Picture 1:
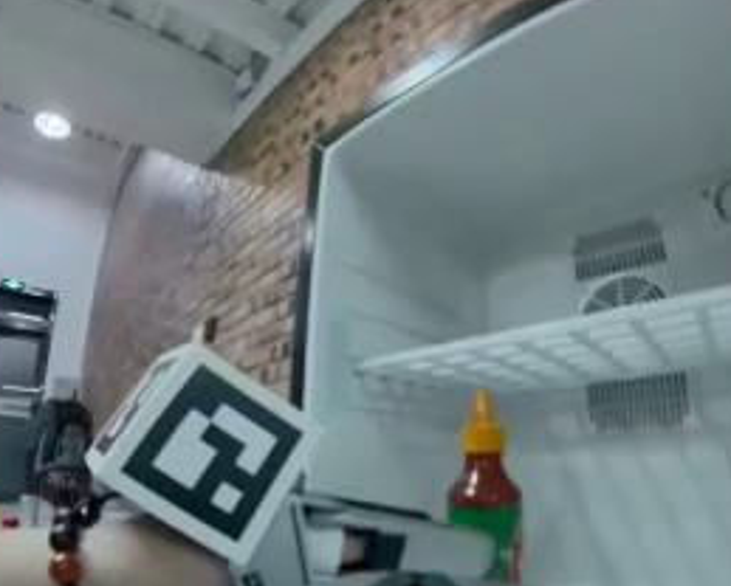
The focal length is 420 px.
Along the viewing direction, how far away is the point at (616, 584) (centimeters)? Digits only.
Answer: 27.2
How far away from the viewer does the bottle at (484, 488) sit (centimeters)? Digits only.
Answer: 26.0
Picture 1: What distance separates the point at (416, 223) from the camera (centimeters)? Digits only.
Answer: 44.1
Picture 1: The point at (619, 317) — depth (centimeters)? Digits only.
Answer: 20.1
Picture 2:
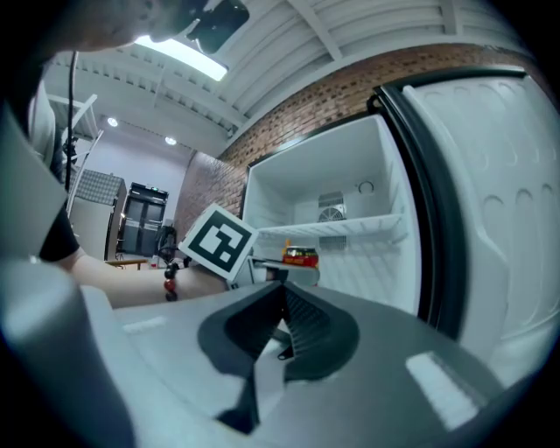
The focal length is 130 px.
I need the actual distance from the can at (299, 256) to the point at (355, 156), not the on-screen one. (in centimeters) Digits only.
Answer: 29.0
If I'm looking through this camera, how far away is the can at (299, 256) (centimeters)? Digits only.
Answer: 21.5
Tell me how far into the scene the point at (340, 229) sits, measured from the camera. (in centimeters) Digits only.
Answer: 30.1
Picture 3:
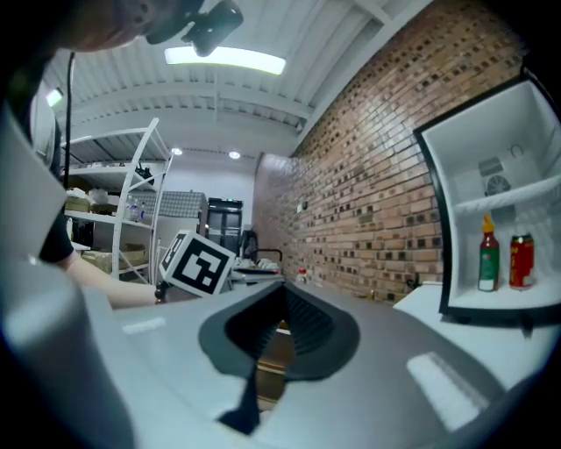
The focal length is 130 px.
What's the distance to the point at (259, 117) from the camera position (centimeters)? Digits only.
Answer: 183.5
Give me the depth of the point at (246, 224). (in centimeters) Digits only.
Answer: 564.7
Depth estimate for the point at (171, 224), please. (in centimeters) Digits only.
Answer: 206.5
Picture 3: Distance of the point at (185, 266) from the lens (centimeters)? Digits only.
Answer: 12.4
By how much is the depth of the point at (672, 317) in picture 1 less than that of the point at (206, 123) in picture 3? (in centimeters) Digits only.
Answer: 138.9
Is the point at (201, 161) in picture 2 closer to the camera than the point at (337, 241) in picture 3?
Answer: nope
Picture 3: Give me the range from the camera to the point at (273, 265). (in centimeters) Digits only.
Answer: 214.2
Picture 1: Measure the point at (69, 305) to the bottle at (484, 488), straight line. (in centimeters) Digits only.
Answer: 627.0
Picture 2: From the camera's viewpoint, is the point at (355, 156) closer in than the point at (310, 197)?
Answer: yep
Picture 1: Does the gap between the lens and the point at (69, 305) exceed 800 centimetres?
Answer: nope
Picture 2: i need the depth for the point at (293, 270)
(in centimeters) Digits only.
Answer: 17.2
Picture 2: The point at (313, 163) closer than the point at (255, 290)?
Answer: nope
